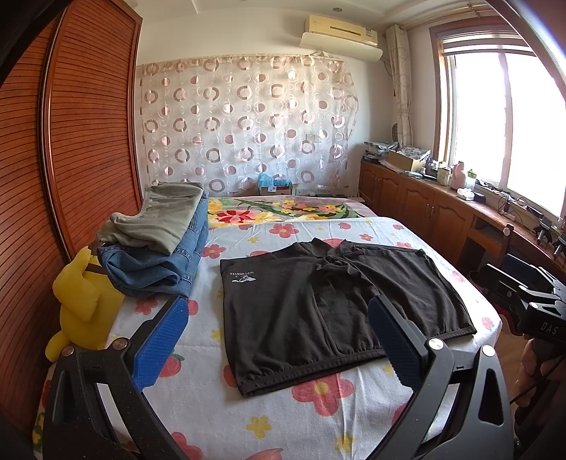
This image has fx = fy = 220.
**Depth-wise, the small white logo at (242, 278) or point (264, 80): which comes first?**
The small white logo at (242, 278).

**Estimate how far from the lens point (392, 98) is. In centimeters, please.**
191.8 cm.

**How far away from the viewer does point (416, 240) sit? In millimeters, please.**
504 mm.

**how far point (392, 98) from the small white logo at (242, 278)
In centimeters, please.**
270.7 cm.

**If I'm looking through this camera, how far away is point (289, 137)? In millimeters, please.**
2064 mm.

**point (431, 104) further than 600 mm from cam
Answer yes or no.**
Yes.

